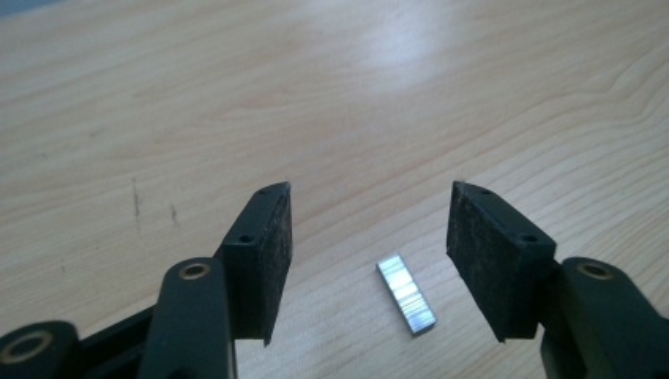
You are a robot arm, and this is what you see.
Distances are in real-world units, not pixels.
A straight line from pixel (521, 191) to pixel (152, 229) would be 0.210 m long.
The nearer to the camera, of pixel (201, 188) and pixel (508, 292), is pixel (508, 292).
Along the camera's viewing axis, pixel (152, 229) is 0.195 m out.
